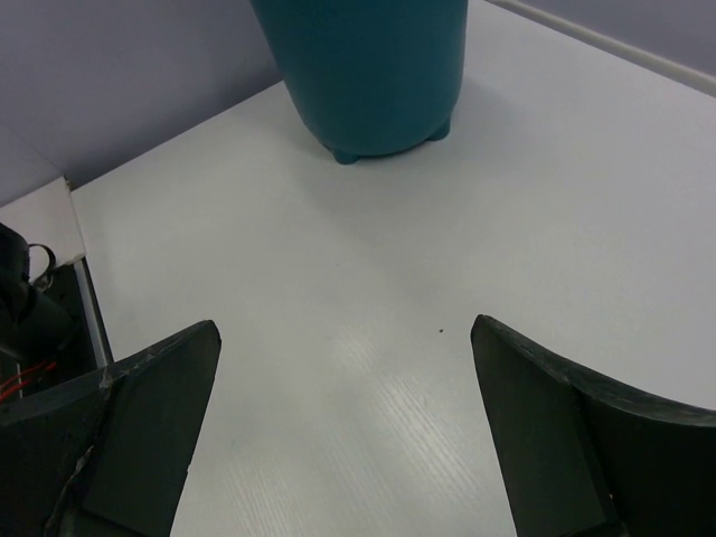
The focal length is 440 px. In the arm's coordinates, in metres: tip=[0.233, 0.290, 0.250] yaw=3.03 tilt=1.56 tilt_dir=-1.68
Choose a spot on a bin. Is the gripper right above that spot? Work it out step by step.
Bin: pixel (369, 78)
Where the gripper would land: (407, 488)
Error right in the image ~ 0.002 m
Error up in the image ~ 0.329 m
Image right, in the arm's axes = (cos(yaw), sin(yaw)) = (cos(3.03), sin(3.03)) = (-0.994, 0.111)
Image up, in the arm's axes = (-sin(yaw), cos(yaw)) = (-0.111, -0.994)
Move = error right * image right + error up * image up = 0.002 * (-0.994, 0.111) + 0.329 * (-0.111, -0.994) = (-0.039, -0.327) m
Goal = tip + move = (0.233, 0.290) + (-0.039, -0.327) = (0.194, -0.037) m
Length of the move = sqrt((-0.039)**2 + (-0.327)**2) = 0.329 m
Lined up (within 0.02 m)? 0.329 >= 0.02, so no
